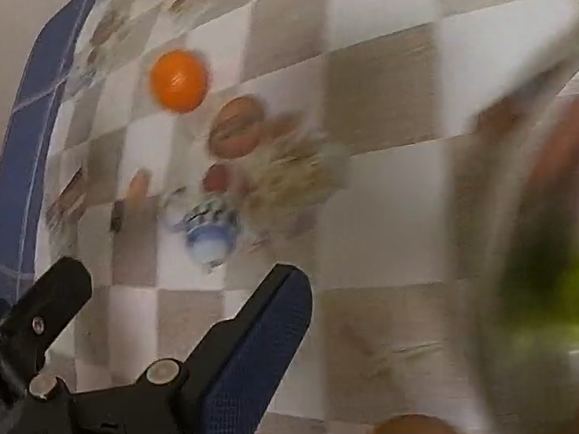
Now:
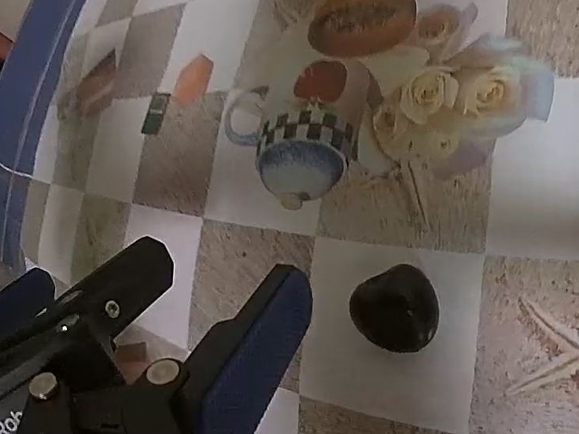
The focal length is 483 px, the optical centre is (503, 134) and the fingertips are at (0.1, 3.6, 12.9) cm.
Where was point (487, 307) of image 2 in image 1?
[325, 326]
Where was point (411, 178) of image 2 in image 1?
[273, 241]
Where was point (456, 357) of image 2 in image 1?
[311, 364]
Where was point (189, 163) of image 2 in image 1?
[142, 250]
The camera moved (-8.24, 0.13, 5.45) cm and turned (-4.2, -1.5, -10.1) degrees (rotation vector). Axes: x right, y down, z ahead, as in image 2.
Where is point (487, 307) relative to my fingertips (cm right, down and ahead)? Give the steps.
In image 1: (325, 326)
Lens distortion: too large to triangulate
Depth ≈ 14.7 cm
Right of the camera ≈ -0.5 cm
Down from the camera ≈ 5.5 cm
From the fingertips = (right, down, depth) − fingertips = (-0.5, 5.5, 14.7) − (0.1, 3.6, 12.9) = (-0.6, 1.9, 1.8) cm
Would closing now pinch that exact spot? no
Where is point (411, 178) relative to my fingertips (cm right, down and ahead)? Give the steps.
In image 1: (273, 241)
Lens distortion: too large to triangulate
Depth ≈ 16.7 cm
Right of the camera = (x − centre x) × depth ÷ focal length = (411 − 503) × 16.7 ÷ 483 = -3.2 cm
Down from the camera = (y − centre y) × depth ÷ focal length = (178 − 134) × 16.7 ÷ 483 = 1.5 cm
From the fingertips = (right, down, depth) − fingertips = (-3.2, 1.5, 16.7) − (0.1, 3.6, 12.9) = (-3.3, -2.1, 3.8) cm
Would closing now pinch that exact spot? no
